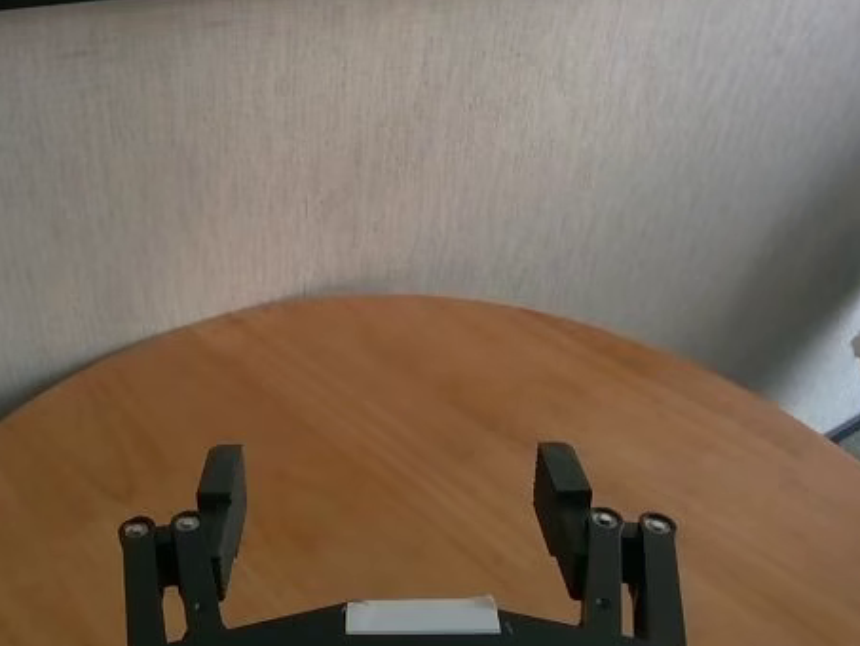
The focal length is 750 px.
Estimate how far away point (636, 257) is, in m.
0.795
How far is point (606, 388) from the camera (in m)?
0.491
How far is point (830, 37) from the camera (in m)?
0.770
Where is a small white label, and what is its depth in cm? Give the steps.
Location: (464, 614)
Endpoints: (346, 614), (496, 614)
Size in pixels = 496 − 346 = 150 px
Physical size ≈ 2.3 cm
Depth = focal length × physical size / size in pixels = 750 × 2.3 / 150 = 11.5 cm
